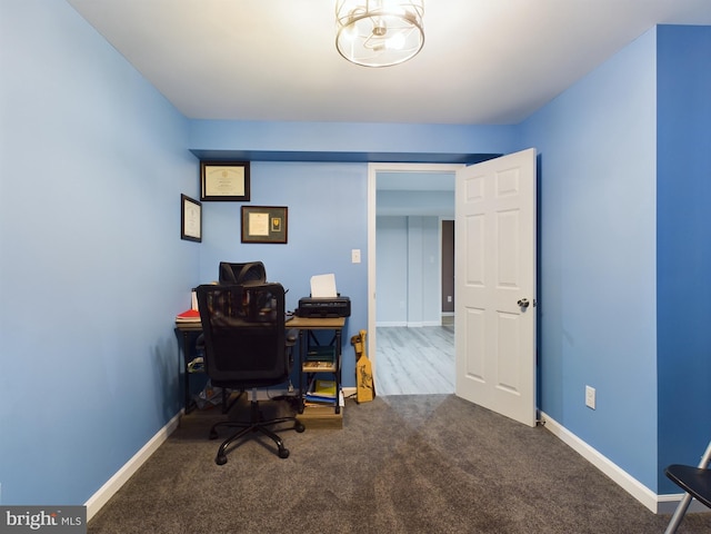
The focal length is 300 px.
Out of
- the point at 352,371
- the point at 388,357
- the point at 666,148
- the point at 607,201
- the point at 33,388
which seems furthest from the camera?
the point at 388,357

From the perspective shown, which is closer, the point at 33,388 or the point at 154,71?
the point at 33,388

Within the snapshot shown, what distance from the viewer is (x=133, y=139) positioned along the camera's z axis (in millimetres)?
1733

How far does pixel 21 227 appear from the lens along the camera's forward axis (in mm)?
1095

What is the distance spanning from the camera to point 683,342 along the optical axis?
57.1 inches

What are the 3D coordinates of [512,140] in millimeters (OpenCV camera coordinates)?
(1337, -1072, 2584)

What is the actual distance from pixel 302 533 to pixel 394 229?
491 cm

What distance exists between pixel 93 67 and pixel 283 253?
1.64 meters

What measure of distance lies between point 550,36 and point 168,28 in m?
1.88

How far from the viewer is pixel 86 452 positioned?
1.39 meters

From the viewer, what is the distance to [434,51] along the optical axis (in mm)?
1628

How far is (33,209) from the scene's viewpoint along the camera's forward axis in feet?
3.75

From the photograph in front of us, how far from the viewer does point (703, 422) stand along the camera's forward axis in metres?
1.46

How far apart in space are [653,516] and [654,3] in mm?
2317

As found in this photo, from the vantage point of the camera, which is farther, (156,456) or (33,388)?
(156,456)

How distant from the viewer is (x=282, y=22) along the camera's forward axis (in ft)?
4.66

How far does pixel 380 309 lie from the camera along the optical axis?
224 inches

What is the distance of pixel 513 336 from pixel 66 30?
3.05m

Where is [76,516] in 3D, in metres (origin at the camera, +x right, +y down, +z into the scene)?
(-1.18, 1.06, 1.29)

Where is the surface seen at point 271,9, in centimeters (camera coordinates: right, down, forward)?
(-37, -114, 134)

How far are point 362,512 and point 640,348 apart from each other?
159cm

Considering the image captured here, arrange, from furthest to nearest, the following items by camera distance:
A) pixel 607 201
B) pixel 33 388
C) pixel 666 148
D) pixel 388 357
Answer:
pixel 388 357 > pixel 607 201 > pixel 666 148 > pixel 33 388

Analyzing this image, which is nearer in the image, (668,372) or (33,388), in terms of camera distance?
(33,388)
